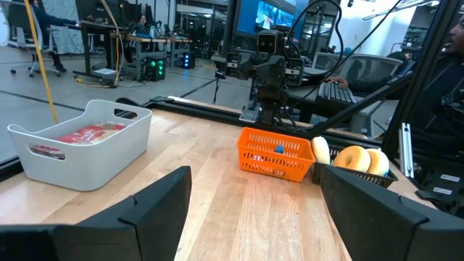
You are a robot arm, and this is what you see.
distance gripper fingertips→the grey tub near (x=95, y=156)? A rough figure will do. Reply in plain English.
30 cm, roughly.
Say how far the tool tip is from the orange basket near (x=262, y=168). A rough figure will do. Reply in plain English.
The orange basket is 37 cm away.
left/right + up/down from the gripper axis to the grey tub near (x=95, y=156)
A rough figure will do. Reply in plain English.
It's 21 cm left and 9 cm down.
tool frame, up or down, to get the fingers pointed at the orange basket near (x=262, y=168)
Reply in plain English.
Move down.
